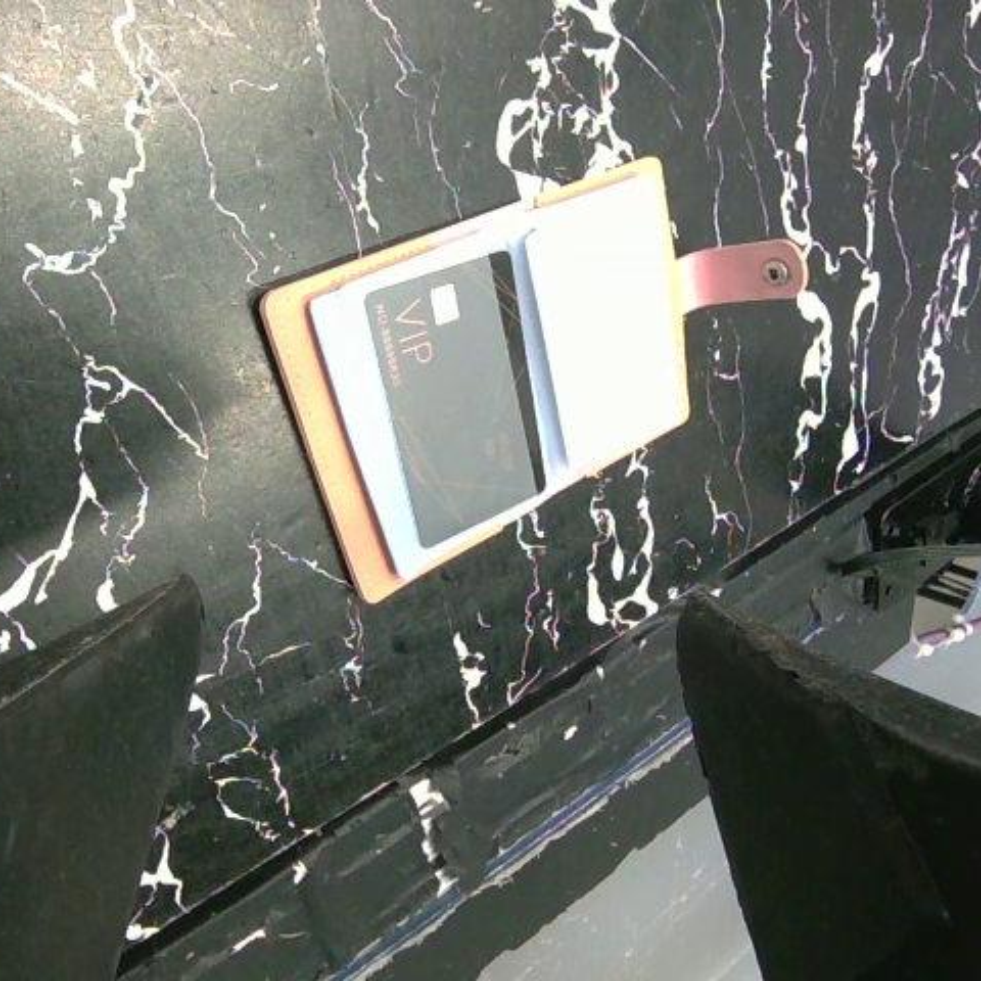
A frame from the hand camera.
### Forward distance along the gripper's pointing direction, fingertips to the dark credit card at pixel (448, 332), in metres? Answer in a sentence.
In the pointing direction, the distance still to close between the jaws and the dark credit card at pixel (448, 332) is 0.116 m.

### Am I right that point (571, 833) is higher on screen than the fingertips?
Nope.

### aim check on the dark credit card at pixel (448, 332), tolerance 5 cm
Yep

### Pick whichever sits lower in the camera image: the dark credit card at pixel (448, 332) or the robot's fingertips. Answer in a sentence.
In the camera image, the robot's fingertips appear lower than the dark credit card at pixel (448, 332).

